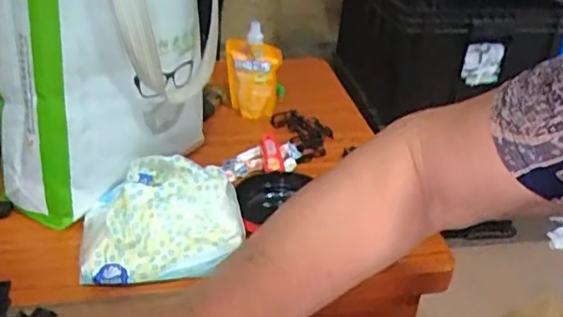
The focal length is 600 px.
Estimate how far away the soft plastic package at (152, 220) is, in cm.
49.9
